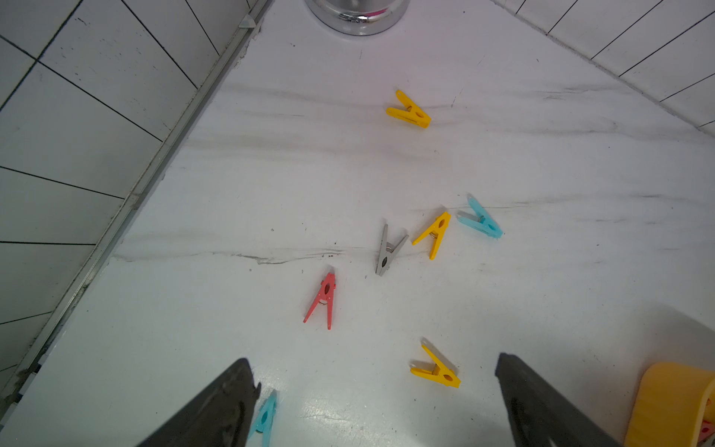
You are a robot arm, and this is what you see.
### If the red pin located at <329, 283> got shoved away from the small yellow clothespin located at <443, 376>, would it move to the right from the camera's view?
no

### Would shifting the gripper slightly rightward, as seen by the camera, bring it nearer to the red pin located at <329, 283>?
no

